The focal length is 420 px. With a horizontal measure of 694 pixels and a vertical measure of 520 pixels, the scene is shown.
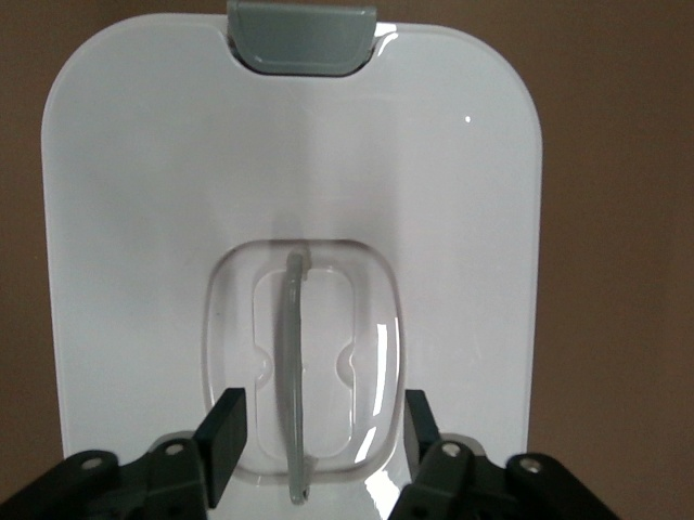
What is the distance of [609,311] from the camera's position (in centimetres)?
38.3

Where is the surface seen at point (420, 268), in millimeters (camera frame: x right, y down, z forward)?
(33, 2, 201)

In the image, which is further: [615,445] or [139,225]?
[615,445]

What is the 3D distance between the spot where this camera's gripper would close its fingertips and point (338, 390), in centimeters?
4.4

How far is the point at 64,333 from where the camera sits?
0.19 meters

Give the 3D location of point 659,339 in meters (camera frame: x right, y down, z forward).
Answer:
(0.290, 0.070, 0.391)

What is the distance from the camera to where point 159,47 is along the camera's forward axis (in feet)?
0.59

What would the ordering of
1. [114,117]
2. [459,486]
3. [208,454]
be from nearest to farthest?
[459,486], [208,454], [114,117]

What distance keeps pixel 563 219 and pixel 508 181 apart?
20.4cm

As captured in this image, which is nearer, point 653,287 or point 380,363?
point 380,363

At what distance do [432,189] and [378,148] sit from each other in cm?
3.1

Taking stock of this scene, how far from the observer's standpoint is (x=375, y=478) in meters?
0.21

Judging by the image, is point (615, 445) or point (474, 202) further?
point (615, 445)

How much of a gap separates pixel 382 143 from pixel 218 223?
0.272ft

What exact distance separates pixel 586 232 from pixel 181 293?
0.34 metres

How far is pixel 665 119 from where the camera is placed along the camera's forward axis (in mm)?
366

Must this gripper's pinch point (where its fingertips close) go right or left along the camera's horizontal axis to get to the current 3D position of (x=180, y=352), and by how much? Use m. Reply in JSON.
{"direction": "left", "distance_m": 0.070}

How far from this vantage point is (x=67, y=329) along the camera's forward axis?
0.630 feet

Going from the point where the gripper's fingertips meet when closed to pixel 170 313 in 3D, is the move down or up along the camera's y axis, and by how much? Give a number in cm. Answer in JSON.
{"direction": "up", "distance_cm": 4.0}

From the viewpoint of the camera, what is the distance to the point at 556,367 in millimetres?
385

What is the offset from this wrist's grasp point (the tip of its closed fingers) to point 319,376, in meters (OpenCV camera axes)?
(-0.005, -0.007, 0.041)

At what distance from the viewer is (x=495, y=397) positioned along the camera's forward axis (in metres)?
0.21

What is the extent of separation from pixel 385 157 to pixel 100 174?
4.99 inches

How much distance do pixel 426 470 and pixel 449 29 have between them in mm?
183

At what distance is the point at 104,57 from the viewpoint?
0.584 ft

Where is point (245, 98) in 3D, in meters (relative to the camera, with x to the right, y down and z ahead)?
(-0.046, -0.073, 0.184)

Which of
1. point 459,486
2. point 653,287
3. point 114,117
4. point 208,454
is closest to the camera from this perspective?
point 459,486
